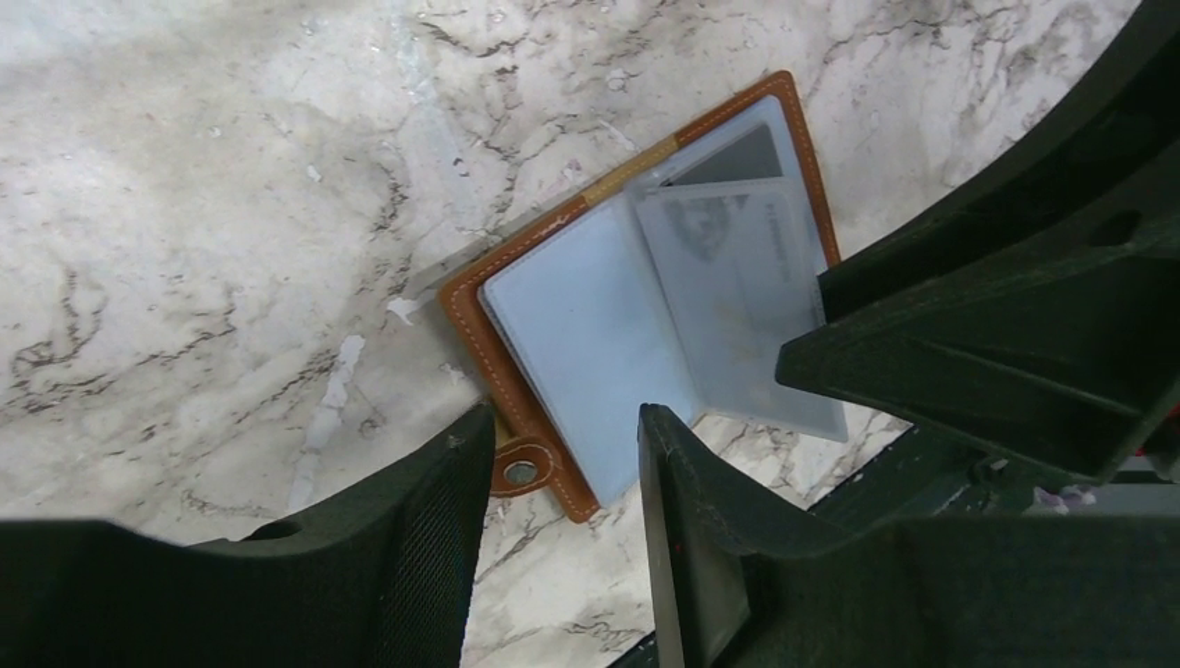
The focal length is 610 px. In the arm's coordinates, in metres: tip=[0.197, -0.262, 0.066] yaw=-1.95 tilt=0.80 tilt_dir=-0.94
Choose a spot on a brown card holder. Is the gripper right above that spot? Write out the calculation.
Brown card holder: pixel (530, 444)
Spot straight below the gripper: (493, 369)
Error right in the image ≈ 0.010 m
Error up in the image ≈ -0.026 m
Image right, in the arm's axes = (cos(yaw), sin(yaw)) = (cos(-1.95), sin(-1.95)) = (-0.370, -0.929)
Image up, in the arm's axes = (-sin(yaw), cos(yaw)) = (0.929, -0.370)
Move = error right · image right + error up · image up = 0.010 · (-0.370, -0.929) + (-0.026) · (0.929, -0.370) = (-0.028, 0.000) m
Target = tip + move = (0.197, -0.262) + (-0.028, 0.000) = (0.169, -0.262) m
Length of the move = √((-0.028)² + 0.000²) = 0.028 m
Lined up (within 0.02 m)? 0.028 ≥ 0.02, so no
